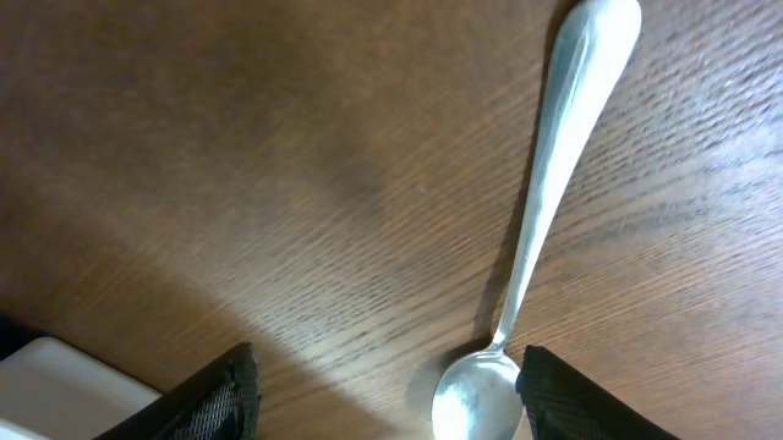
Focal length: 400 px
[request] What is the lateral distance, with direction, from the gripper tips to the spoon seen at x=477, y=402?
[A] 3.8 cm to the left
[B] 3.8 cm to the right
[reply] B
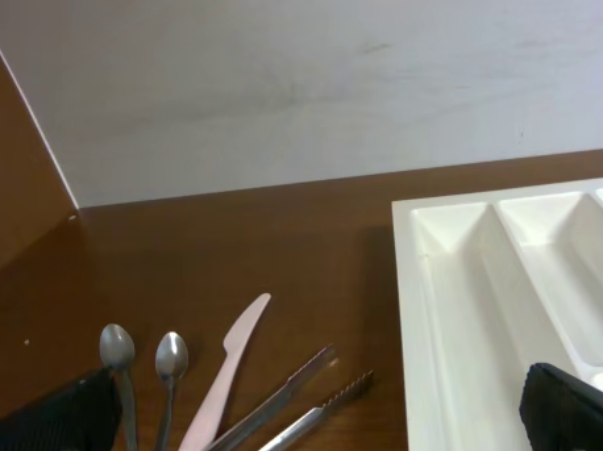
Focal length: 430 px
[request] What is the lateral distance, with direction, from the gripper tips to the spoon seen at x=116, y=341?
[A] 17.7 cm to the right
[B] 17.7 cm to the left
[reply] B
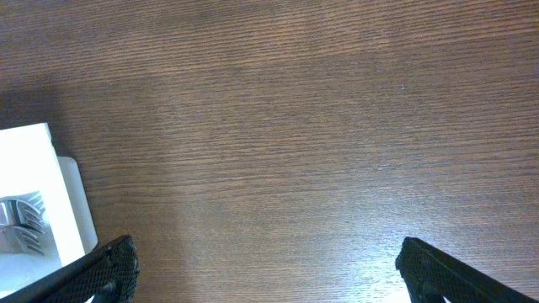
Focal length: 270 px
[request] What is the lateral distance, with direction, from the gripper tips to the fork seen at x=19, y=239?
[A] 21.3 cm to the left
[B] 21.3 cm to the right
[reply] A
